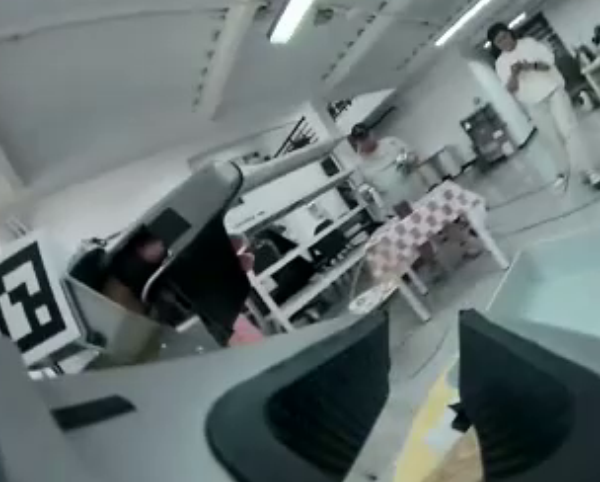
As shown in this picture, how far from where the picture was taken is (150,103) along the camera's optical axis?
9.182 ft

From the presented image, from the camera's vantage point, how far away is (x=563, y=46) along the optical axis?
3350 mm

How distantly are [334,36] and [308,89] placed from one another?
108.8 cm

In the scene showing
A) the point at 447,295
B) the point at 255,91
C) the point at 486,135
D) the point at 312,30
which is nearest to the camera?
the point at 447,295

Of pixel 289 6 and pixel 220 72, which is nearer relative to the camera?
pixel 289 6

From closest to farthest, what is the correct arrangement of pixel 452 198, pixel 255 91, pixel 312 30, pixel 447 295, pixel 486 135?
1. pixel 452 198
2. pixel 447 295
3. pixel 312 30
4. pixel 255 91
5. pixel 486 135

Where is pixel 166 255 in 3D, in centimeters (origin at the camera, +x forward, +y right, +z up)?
(19.6, -8.3, -1.1)

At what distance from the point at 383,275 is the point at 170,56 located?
2.514 metres

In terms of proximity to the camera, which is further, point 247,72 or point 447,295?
point 247,72

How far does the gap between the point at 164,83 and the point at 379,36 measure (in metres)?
2.682

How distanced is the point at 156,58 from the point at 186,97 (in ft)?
2.511

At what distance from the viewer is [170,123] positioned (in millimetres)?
3229

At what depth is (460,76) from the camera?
15.525 ft

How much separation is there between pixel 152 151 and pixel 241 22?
1710 mm

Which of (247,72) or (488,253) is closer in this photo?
(488,253)

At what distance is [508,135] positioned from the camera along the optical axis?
15.477ft

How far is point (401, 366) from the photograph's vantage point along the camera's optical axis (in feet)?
6.566

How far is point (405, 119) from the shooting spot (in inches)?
234.48

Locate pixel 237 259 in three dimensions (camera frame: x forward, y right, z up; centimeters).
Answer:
(24.0, -4.7, -1.4)

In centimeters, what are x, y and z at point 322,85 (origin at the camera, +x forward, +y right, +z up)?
(423.0, 23.0, 234.2)

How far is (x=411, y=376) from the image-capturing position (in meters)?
1.829

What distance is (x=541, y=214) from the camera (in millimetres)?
2176

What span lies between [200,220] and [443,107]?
645.4 cm
